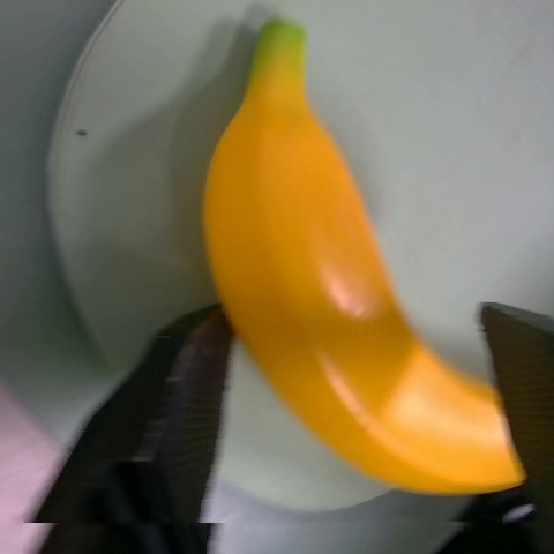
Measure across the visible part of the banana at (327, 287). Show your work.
True size ≈ 3.4 cm
Opposite edges: (238, 335), (381, 259)
Size in pixels = sqrt((381 - 238)^2 + (335 - 259)^2) = 162 px
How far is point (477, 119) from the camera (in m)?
0.14
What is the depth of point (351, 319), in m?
0.09
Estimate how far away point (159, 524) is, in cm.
6.7
